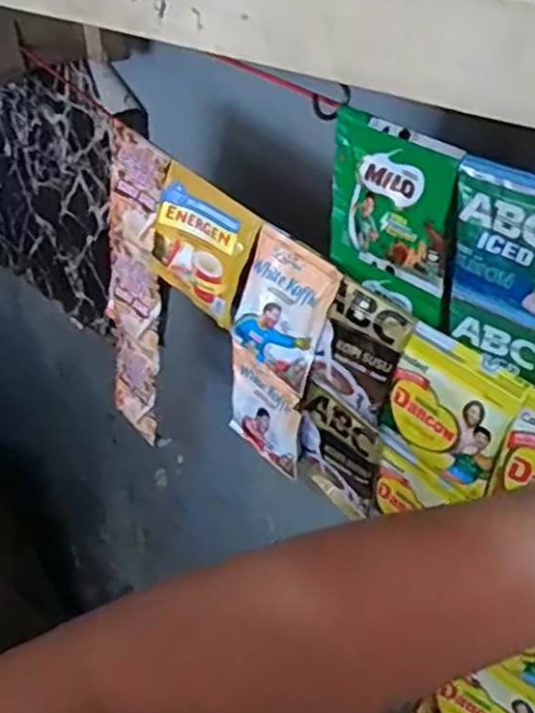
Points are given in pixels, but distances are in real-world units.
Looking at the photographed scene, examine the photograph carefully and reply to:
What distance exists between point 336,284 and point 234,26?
23.4cm

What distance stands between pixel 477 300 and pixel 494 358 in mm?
40

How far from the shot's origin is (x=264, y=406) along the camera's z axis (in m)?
0.60

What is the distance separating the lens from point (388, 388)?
0.50 m

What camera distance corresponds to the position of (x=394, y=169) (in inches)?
17.07

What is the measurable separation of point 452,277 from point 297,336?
12.9 centimetres

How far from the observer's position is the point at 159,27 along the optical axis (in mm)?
314

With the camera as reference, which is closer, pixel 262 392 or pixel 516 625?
pixel 516 625

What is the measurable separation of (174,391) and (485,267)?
24.82 inches

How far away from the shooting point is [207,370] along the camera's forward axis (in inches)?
38.33

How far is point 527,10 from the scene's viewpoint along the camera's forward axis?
0.653 ft

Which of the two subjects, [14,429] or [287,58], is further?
[14,429]

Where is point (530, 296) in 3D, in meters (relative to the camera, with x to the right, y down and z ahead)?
(0.148, -0.034, 0.399)

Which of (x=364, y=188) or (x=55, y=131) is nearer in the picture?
(x=364, y=188)

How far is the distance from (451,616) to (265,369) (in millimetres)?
304

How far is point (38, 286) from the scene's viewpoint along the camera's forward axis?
1232 mm

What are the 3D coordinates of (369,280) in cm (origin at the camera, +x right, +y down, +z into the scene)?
(7.2, -5.3, 50.1)

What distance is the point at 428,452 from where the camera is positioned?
19.32 inches

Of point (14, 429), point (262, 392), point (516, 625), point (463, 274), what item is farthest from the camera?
point (14, 429)

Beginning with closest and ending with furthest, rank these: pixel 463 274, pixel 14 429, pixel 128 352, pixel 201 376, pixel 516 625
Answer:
pixel 516 625
pixel 463 274
pixel 128 352
pixel 201 376
pixel 14 429

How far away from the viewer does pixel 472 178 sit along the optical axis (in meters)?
0.39

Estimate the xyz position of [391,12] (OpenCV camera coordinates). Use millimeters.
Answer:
(41, -113, 227)

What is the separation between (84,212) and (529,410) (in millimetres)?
770
